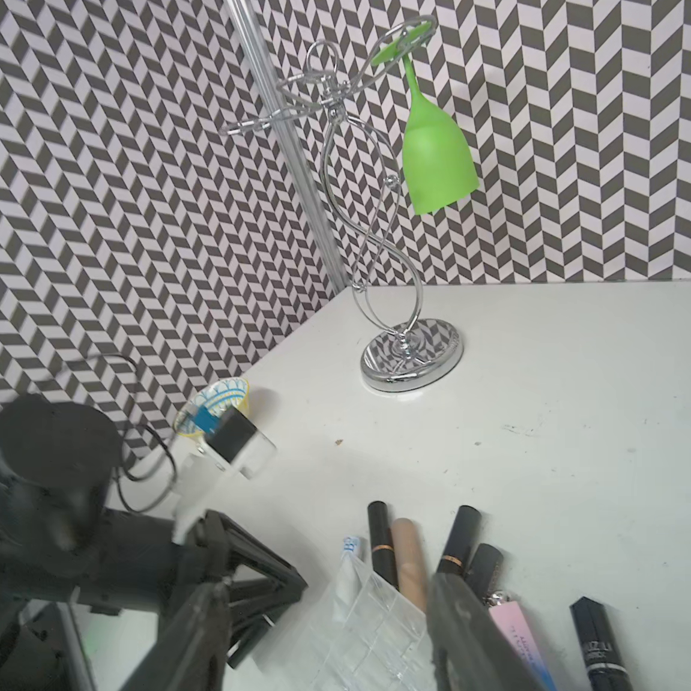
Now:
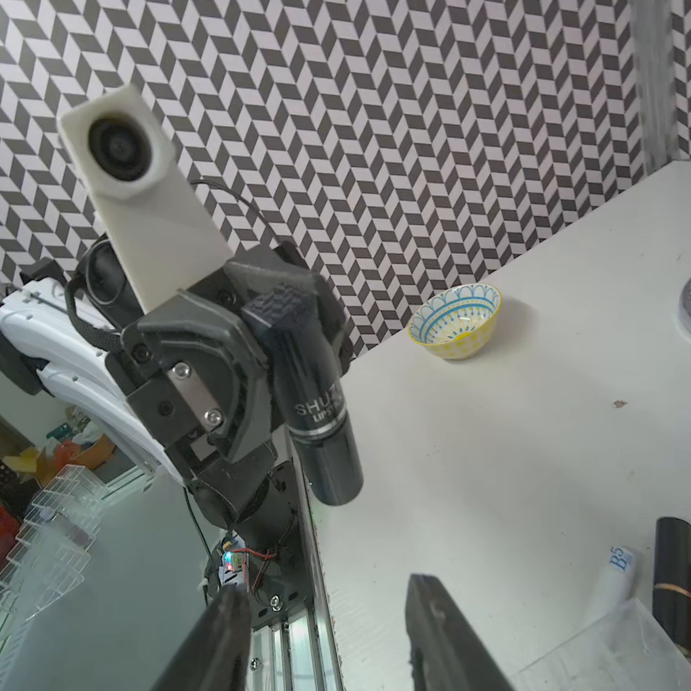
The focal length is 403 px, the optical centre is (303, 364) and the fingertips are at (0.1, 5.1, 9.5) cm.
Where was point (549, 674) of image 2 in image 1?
[317, 659]
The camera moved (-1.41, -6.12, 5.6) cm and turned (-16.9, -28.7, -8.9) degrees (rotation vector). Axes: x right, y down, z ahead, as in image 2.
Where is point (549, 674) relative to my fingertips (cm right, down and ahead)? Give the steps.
Same point in image 1: (317, 659)
Lens distortion: small
With the camera's turn undone = (317, 659) rotated by (16.9, 28.7, 8.9) degrees = (483, 540)
Shift in y = 540 − 674 = -134 px
Pixels from centre = 540 − 364 = 176 px
Depth = (focal length × move down − pixels from centre × move ahead) / shift = (403 × (-6.12) − 176 × 5.6) / (-134) = (-2466.36 − 985.6) / (-134) = -3451.96 / (-134) = 25.8 cm
Right of the camera ≈ 15.7 cm
Down from the camera ≈ 18.6 cm
Offset = (right, down, depth) − fingertips = (15.7, 18.6, 25.8) − (0.1, 5.1, 9.5) = (15.6, 13.5, 16.3) cm
Is that point where the fingertips would close? no
